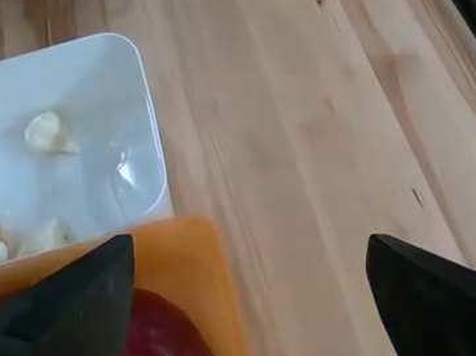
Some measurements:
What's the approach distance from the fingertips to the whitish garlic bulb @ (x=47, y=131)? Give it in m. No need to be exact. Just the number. 0.22
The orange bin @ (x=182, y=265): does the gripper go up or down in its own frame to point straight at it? down
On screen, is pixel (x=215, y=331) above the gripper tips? no
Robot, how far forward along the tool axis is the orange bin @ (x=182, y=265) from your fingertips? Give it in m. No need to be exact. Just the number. 0.15
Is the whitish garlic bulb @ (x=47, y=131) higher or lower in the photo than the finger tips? higher
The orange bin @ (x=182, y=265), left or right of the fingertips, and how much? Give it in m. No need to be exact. 0.04 left
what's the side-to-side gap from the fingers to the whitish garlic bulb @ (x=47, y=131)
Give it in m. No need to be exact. 0.14 left
